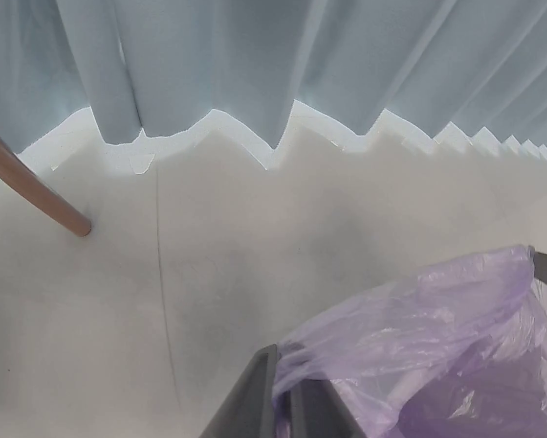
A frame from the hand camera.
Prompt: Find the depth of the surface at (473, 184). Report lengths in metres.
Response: about 0.540 m

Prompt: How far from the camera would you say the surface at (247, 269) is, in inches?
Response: about 13.8 in

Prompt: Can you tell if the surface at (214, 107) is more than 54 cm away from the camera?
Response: nope

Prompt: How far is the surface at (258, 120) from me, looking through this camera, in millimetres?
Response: about 387 mm

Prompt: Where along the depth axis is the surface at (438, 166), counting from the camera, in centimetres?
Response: about 53.0 cm

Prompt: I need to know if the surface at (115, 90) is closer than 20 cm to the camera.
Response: nope

